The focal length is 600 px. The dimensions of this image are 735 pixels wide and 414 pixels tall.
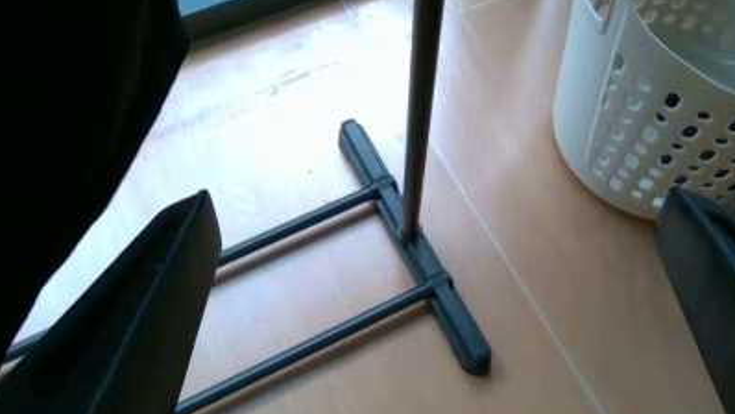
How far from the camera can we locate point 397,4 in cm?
107.2

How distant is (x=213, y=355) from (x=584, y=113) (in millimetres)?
575

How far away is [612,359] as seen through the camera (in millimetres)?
776

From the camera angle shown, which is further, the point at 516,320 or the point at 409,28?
the point at 409,28

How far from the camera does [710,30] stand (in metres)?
0.928

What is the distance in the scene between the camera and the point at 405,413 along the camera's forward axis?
0.748 meters

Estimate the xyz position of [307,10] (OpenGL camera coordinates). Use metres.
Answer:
(-0.104, 0.338, -1.063)

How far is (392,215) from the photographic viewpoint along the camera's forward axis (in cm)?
84.7

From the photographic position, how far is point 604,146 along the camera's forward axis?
0.769 meters

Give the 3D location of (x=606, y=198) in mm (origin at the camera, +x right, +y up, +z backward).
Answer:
(345, 11, -854)

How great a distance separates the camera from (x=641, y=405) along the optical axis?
747 mm

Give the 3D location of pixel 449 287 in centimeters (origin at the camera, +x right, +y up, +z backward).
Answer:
(10.9, -10.9, -79.7)

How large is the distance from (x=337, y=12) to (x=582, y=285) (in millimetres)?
617

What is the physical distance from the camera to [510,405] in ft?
2.465

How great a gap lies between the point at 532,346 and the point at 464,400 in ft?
0.388

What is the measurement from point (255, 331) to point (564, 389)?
412mm

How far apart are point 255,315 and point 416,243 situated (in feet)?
0.782

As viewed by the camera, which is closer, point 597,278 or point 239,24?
point 597,278

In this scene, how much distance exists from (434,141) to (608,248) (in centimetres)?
30.4

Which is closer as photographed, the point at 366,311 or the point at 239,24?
the point at 366,311

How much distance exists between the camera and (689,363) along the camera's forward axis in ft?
2.528
